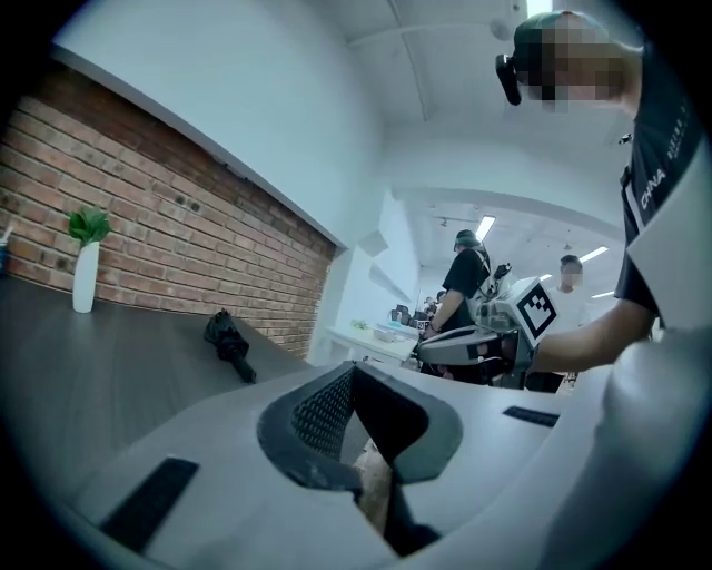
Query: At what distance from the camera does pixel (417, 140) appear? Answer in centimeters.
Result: approximately 149.5 cm
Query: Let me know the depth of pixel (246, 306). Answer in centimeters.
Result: approximately 82.4 cm
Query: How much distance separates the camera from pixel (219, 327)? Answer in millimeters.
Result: approximately 444 mm
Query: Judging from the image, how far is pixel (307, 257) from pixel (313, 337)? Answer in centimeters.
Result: approximately 68.2 cm
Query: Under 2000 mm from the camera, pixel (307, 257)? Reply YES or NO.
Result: YES
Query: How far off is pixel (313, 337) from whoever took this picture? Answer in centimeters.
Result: approximately 137.4 cm
